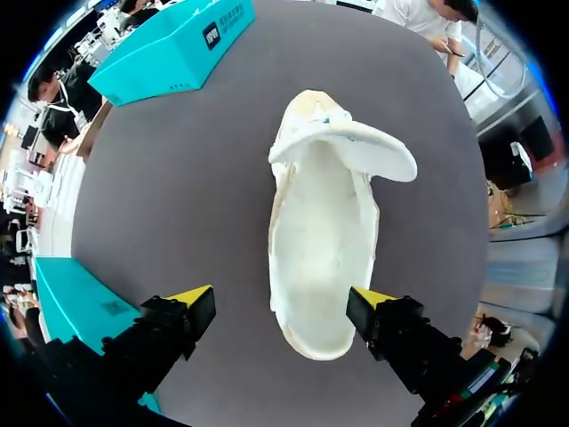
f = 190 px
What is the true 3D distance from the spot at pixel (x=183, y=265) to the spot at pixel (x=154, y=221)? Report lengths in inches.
3.3 in.
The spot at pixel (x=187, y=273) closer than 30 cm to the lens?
Yes.
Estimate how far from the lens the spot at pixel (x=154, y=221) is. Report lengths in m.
0.238 m.
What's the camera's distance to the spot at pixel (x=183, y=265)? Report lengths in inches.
9.0 in.
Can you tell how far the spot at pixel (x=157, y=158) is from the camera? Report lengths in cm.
25.2 cm.
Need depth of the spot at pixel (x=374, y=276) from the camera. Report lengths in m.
0.219 m.
